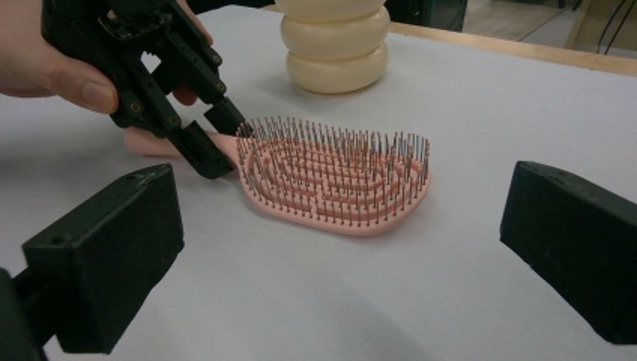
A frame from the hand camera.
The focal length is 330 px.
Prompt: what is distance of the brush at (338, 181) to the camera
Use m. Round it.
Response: Maybe 0.19 m.

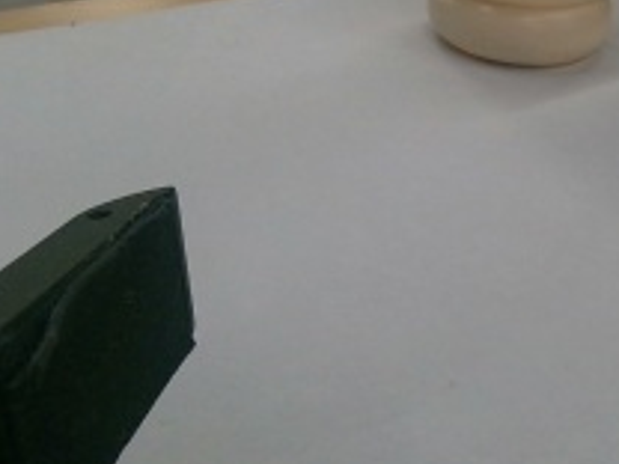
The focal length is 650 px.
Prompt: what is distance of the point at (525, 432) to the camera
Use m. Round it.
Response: Maybe 0.16 m.

